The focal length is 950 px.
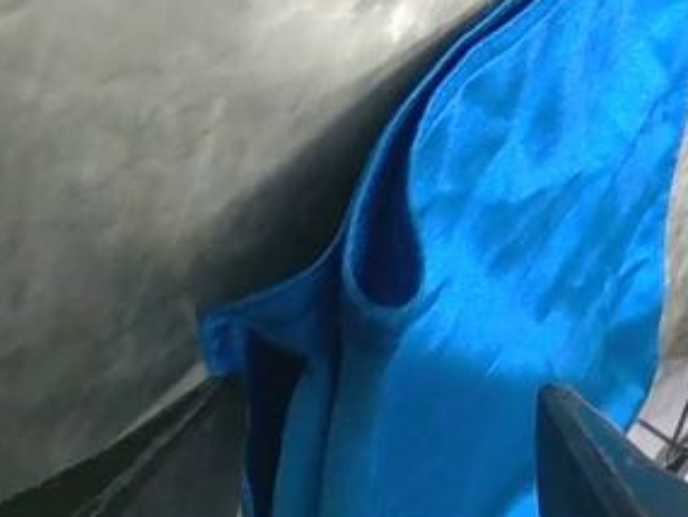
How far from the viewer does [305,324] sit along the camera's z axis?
16.1cm

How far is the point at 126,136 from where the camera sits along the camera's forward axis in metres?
0.13

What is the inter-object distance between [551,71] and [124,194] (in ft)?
0.43

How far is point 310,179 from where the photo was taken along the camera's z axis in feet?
0.56

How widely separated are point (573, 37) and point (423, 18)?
0.227 feet

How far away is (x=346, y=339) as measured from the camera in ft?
0.54

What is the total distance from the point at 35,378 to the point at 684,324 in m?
0.49

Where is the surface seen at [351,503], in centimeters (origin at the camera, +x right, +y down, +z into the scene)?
(0.2, 5.0, 19.0)

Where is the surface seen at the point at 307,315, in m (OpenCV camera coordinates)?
(-0.006, 0.010, 0.161)

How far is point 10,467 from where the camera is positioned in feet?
0.44

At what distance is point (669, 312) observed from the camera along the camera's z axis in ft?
1.64

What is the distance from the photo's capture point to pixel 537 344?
291 millimetres

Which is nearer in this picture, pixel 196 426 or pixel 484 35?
pixel 196 426

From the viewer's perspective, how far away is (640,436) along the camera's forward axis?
0.57 meters

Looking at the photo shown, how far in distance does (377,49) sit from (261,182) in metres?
0.03

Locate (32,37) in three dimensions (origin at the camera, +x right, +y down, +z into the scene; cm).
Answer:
(-3.5, -2.5, 11.2)

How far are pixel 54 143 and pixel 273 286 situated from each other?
0.163ft

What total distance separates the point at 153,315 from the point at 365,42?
0.06 m

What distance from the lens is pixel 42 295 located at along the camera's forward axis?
128mm
